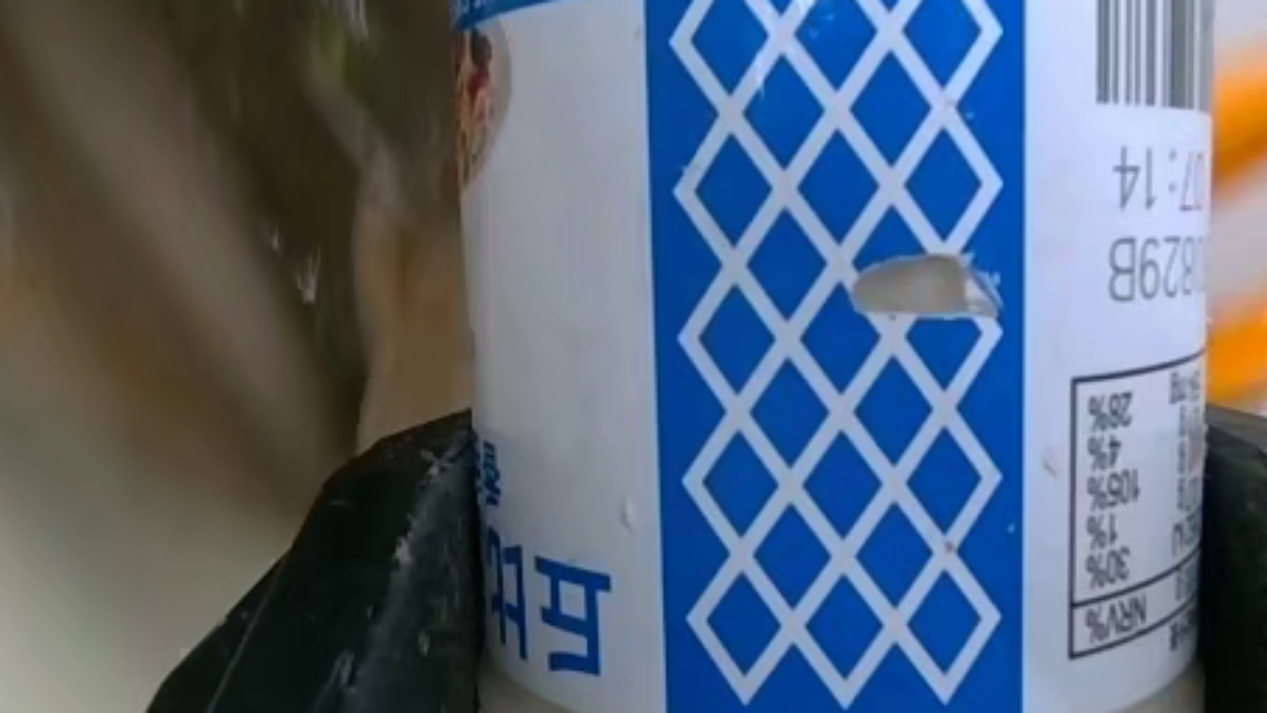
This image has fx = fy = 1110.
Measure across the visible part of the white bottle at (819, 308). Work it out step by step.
Real size ≈ 5.1 cm
Edges: (471, 299), (1204, 319)
Size in pixels = √((1204 − 471)² + (319 − 299)²) = 733 px
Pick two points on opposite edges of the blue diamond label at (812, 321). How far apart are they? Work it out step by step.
Real size ≈ 5.0 cm
Edges: (473, 321), (1203, 321)
Size in pixels = 1203 − 473 = 730 px
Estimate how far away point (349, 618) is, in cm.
6.5
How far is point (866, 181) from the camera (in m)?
0.07
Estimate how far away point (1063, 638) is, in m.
0.07
